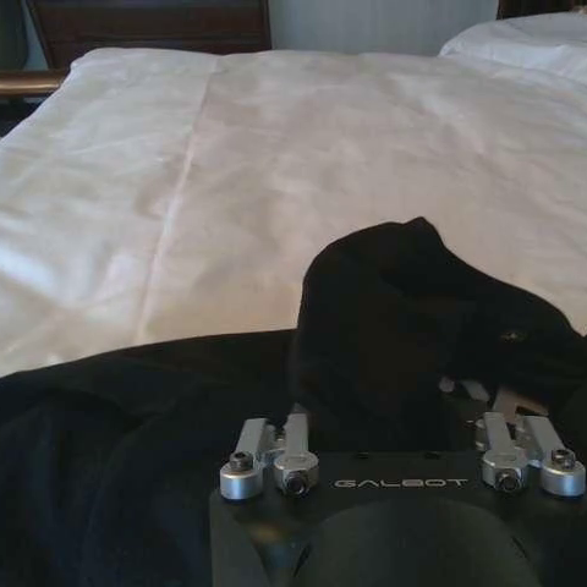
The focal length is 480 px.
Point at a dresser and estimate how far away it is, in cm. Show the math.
Pixel: (73, 27)
Opposite edges: (38, 34), (269, 34)
Apparent size = 269 - 38 = 231 px
Actual size: about 113.5 cm
Depth = focal length * actual size / apparent size = 480 * 113.5 / 231 = 235.8 cm
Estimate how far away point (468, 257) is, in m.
0.438
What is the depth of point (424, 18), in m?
3.160
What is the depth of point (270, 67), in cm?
107.0
